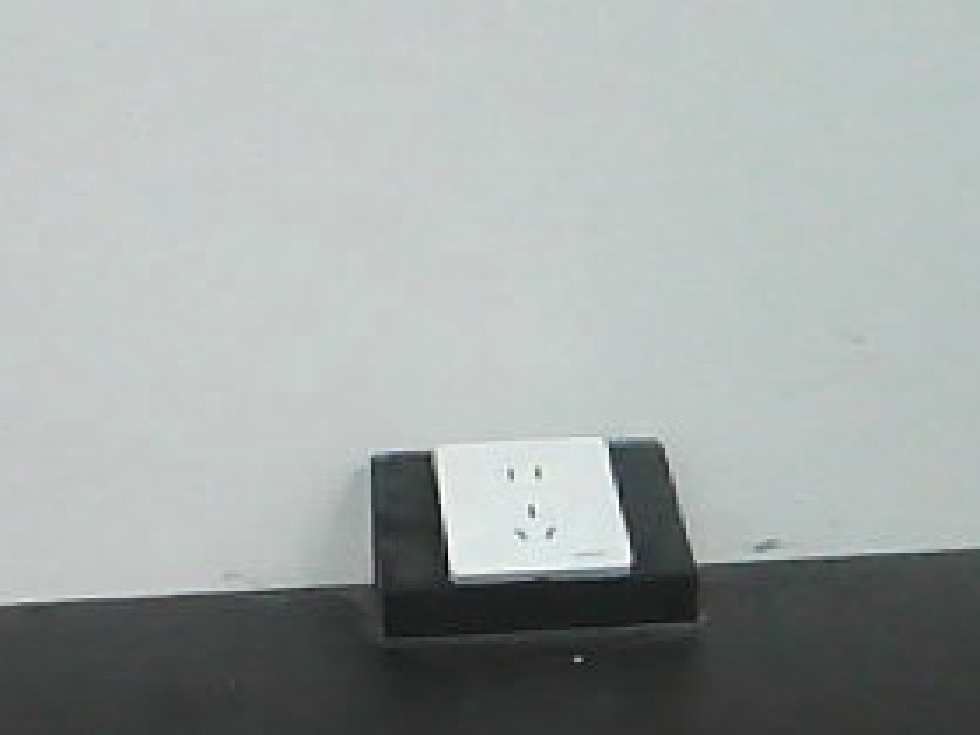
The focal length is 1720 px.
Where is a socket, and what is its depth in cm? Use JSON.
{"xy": [533, 512], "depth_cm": 81.9}
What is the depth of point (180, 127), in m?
0.814
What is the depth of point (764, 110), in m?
0.822
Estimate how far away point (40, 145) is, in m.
0.814
